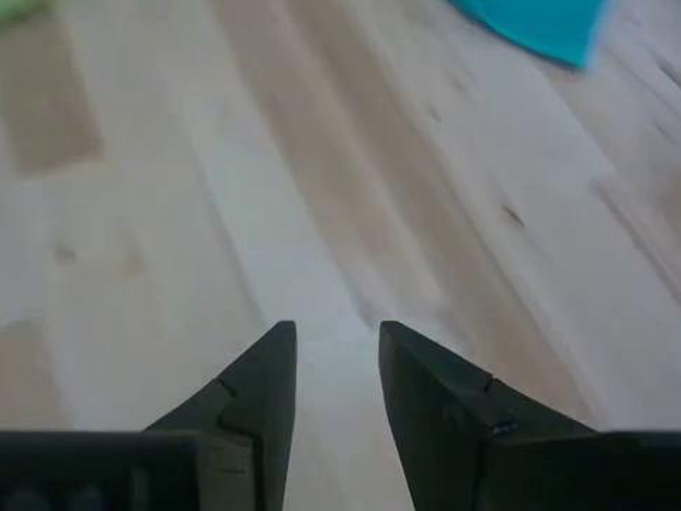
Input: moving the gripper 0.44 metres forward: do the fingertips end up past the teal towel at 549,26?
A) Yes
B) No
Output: A)
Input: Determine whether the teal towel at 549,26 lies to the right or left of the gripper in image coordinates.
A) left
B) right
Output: B)
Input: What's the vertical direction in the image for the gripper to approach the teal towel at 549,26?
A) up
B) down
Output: A)
